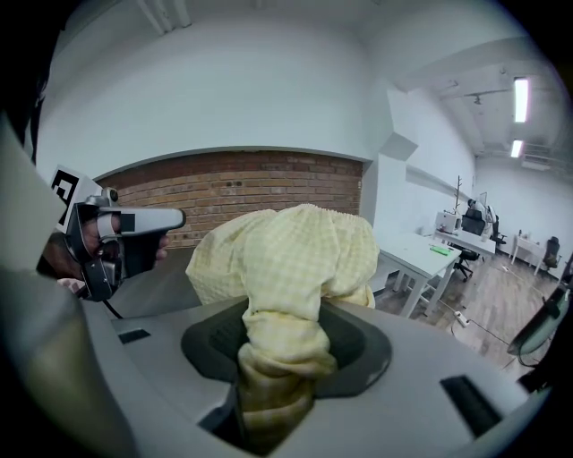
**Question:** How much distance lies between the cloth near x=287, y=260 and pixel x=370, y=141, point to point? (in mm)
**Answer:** about 1259 mm

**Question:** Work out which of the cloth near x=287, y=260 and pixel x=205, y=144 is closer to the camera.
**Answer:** the cloth near x=287, y=260

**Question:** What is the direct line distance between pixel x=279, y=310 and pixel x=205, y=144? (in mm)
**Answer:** about 921 mm

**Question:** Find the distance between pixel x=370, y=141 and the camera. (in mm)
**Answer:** about 874 mm

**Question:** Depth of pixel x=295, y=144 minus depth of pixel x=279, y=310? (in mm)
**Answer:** about 685 mm

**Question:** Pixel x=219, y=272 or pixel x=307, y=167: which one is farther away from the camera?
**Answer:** pixel x=307, y=167

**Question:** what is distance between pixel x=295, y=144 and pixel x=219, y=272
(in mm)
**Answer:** about 881 mm

